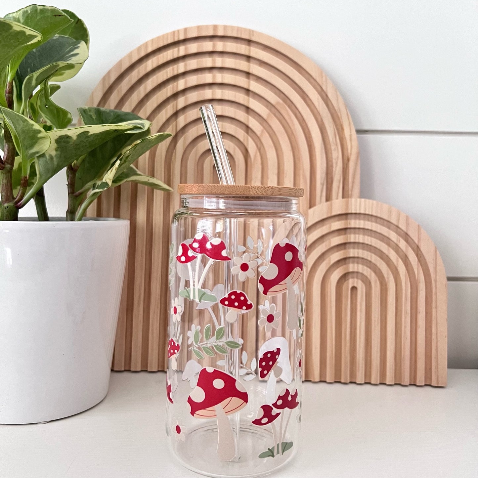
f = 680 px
1. How far away from the viewer does the smaller wooden arch decor at 373,297 sit?
A) 878 mm
B) 489 mm
B) 489 mm
2. How far back from the lens is the glass straw at 233,247?
A) 270 mm
B) 378 mm
C) 530 mm
D) 744 mm
B) 378 mm
3. If I'm looking through this camera, how far away is the bamboo lid at 240,190?
A) 691 mm
B) 359 mm
B) 359 mm
4. Please identify which of the green and white leaf at 69,150 and point 352,216 is nearest the camera.
A) point 352,216
B) the green and white leaf at 69,150
B) the green and white leaf at 69,150
5. depth from camera for point 202,293
A) 185 mm
B) 793 mm
C) 383 mm
C) 383 mm
6. Along the viewing direction, how far away is point 256,284?
A) 387 mm
B) 247 mm
C) 100 mm
D) 157 mm
A) 387 mm
7. Tell me the distance between the camera and point 90,256.
A) 251 mm
B) 151 mm
C) 91 mm
D) 418 mm
D) 418 mm
